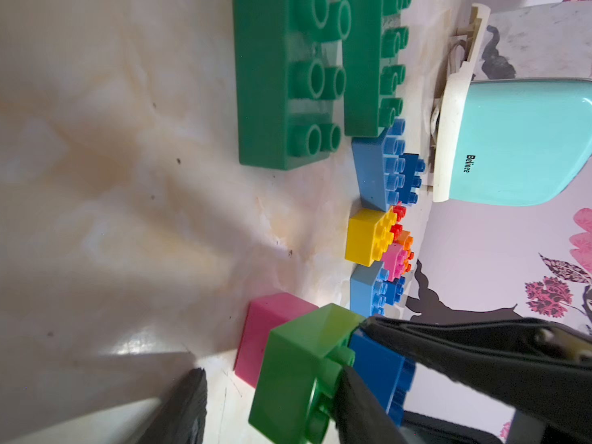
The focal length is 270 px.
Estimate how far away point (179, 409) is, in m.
0.08
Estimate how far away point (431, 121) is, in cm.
39.5
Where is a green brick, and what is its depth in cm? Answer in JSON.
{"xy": [296, 377], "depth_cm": 8.4}
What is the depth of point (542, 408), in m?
0.08
